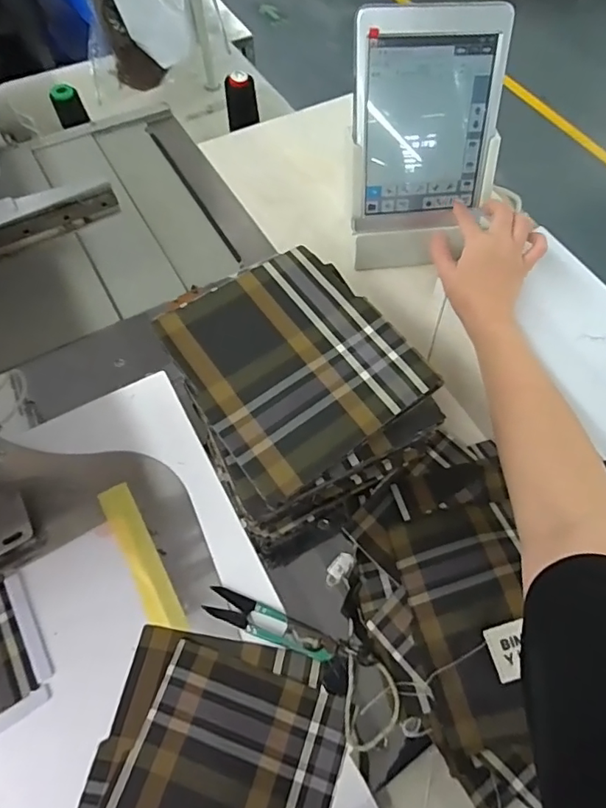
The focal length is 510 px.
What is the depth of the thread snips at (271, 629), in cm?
39.1
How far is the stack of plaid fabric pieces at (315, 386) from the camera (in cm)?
42.5
